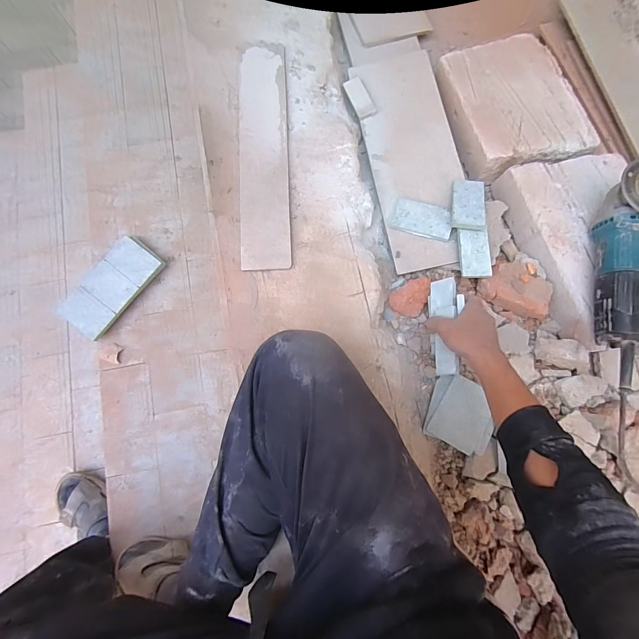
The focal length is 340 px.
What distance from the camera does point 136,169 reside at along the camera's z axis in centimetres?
76.7

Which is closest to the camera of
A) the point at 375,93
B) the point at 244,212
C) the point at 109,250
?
the point at 244,212

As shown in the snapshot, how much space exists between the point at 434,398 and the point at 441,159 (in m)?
0.421

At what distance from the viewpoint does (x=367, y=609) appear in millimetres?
314

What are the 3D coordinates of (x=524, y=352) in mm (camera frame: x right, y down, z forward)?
(329, 53, 541)

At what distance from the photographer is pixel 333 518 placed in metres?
0.338

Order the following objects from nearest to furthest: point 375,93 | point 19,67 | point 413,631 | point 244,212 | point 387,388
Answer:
point 413,631 → point 387,388 → point 244,212 → point 375,93 → point 19,67

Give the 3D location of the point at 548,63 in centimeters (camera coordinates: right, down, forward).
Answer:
(42.0, -47.0, 62.0)

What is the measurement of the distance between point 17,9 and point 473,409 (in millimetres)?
1476

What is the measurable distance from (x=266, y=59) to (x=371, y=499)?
2.369 ft

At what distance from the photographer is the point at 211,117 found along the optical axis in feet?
1.970

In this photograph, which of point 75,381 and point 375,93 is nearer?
point 375,93

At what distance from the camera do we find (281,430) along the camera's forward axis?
1.145ft

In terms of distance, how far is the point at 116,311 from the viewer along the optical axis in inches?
26.29

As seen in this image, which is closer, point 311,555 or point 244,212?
point 311,555

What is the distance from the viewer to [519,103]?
0.605 m

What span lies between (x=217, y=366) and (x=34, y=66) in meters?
1.161

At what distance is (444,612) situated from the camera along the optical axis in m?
0.325

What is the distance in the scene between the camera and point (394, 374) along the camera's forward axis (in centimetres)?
52.0

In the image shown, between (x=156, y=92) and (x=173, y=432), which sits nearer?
(x=173, y=432)

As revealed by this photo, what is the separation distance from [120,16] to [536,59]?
0.976 metres

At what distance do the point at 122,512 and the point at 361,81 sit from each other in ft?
3.036

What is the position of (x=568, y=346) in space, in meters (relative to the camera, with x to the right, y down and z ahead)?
(0.390, 0.043, 0.528)
